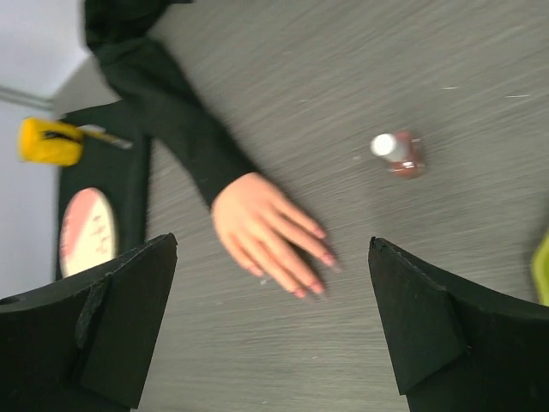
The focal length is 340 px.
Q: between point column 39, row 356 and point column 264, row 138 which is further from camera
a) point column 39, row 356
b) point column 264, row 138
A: b
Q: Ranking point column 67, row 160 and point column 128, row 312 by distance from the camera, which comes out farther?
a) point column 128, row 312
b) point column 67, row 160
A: b
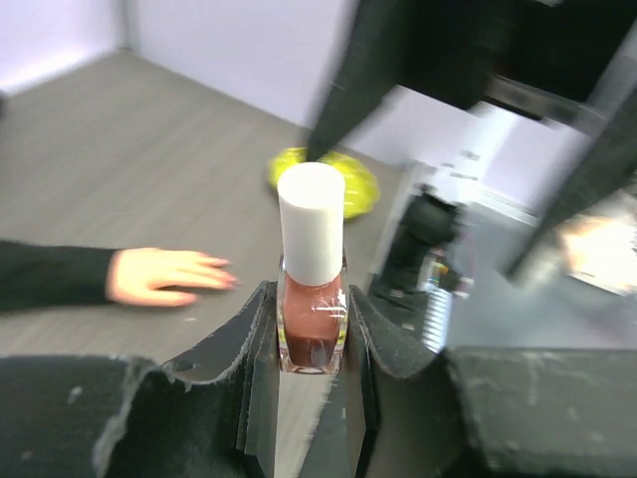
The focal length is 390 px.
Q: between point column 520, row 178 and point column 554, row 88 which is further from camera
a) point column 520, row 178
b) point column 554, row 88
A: a
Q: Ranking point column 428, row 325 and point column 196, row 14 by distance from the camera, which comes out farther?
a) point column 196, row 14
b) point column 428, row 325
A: a
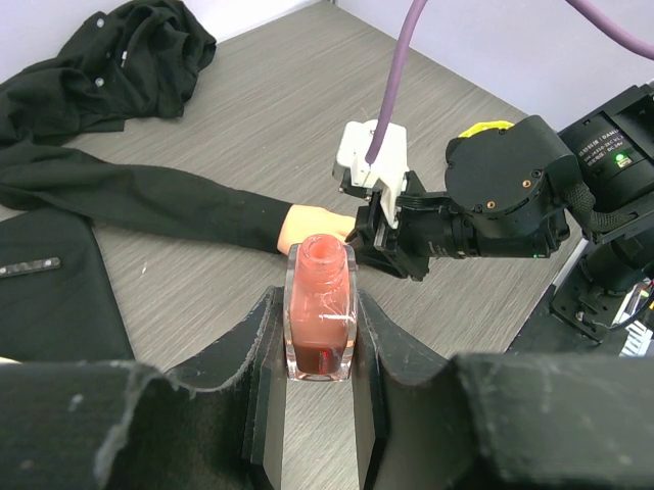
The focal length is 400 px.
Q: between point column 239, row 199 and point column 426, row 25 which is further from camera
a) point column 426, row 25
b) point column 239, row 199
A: a
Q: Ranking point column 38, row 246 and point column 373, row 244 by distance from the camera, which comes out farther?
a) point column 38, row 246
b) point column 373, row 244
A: a
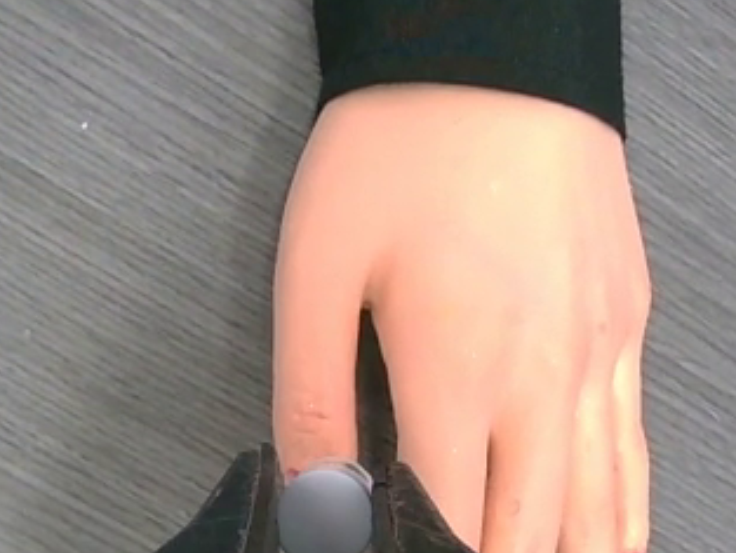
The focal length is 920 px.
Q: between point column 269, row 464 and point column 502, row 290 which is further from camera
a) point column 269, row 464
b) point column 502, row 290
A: b
